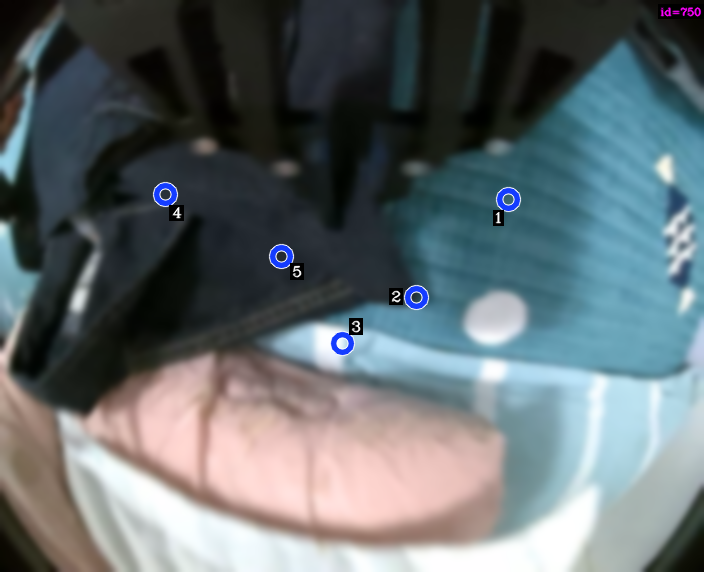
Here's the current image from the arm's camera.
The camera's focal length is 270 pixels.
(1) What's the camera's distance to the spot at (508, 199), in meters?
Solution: 0.125 m
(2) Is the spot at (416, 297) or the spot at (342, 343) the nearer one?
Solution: The spot at (416, 297)
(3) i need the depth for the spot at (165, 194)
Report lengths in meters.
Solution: 0.147 m
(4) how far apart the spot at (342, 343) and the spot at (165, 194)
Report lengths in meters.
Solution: 0.164 m
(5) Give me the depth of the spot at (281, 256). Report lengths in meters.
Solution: 0.157 m
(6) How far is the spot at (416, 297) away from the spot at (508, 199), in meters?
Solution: 0.078 m
